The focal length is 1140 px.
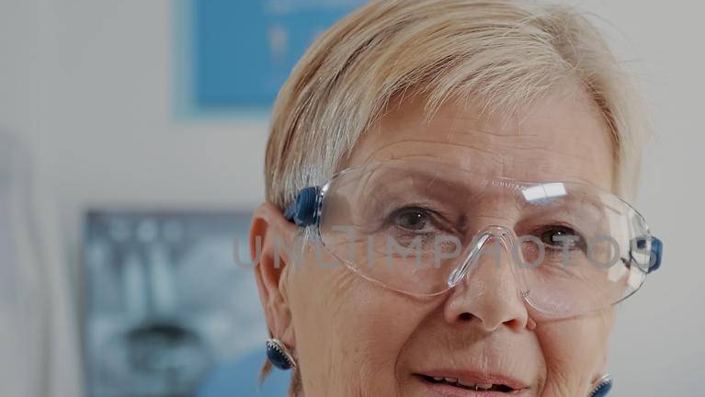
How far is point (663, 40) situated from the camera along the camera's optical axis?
119 inches

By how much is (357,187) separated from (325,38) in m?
0.14

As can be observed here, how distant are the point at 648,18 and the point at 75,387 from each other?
1.74 m

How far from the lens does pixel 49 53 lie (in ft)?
10.2

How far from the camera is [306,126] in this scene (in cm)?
101

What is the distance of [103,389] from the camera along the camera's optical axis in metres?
3.00

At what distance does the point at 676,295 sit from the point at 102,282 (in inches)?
59.6

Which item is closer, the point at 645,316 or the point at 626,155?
the point at 626,155

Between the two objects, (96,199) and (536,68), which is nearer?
(536,68)

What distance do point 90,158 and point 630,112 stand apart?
7.52ft

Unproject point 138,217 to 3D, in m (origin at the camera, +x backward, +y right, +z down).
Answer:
(-3.02, -0.56, 0.05)

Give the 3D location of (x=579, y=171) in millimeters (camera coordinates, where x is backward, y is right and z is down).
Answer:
(-977, 197, -24)

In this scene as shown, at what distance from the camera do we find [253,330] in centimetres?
301

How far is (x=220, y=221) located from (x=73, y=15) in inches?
27.0

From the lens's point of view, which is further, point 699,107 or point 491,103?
point 699,107

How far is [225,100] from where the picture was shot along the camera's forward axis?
3.11 metres

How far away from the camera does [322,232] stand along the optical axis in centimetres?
97

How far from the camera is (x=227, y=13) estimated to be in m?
3.12

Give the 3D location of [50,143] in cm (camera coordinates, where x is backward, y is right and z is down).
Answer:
(-311, -80, -14)

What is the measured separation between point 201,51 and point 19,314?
3.19 feet

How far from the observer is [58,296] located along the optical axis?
2.50 meters
